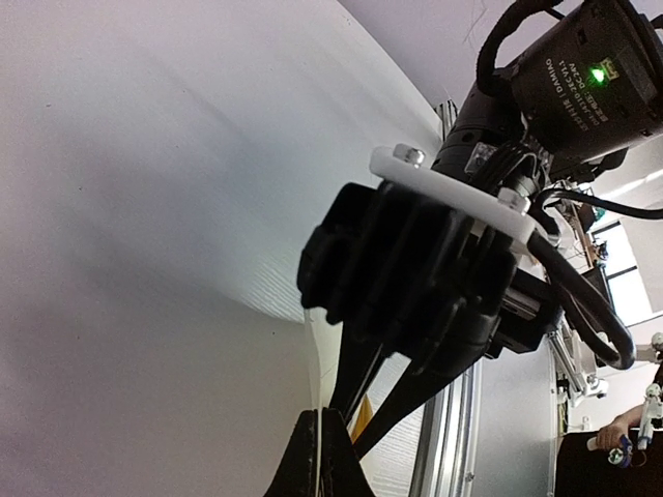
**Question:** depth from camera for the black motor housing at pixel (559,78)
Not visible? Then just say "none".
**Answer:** About 9.8 centimeters

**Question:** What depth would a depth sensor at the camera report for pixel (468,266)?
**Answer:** About 10.6 centimeters

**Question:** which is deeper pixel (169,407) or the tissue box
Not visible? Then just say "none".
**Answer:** none

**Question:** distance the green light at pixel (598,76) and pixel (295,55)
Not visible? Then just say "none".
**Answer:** About 36.6 centimeters

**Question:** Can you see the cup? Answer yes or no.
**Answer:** No

